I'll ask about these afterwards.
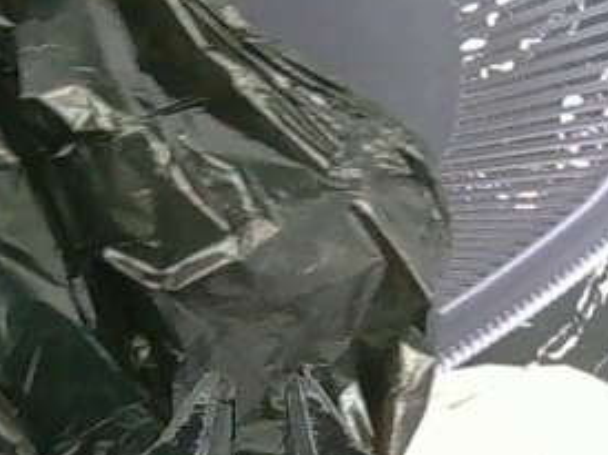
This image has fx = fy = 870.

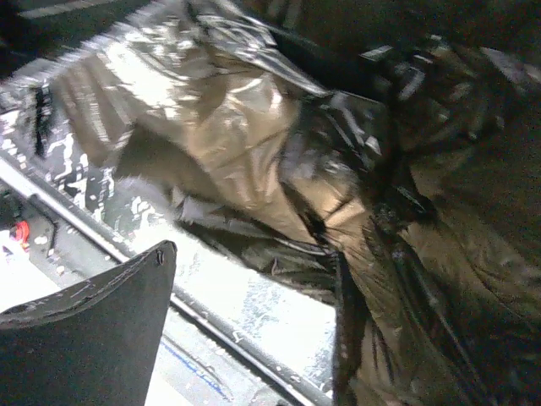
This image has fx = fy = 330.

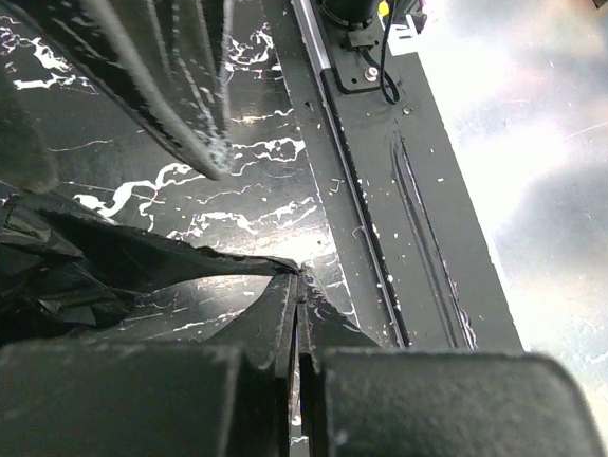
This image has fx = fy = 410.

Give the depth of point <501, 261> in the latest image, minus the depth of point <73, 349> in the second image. 364 mm
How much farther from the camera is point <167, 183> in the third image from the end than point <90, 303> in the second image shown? 60 mm
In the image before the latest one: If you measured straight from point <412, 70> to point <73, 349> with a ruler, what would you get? approx. 299 mm
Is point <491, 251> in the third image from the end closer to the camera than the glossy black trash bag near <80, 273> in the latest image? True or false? true
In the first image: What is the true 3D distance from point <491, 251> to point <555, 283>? approx. 23 mm
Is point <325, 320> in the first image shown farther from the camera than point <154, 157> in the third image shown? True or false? false
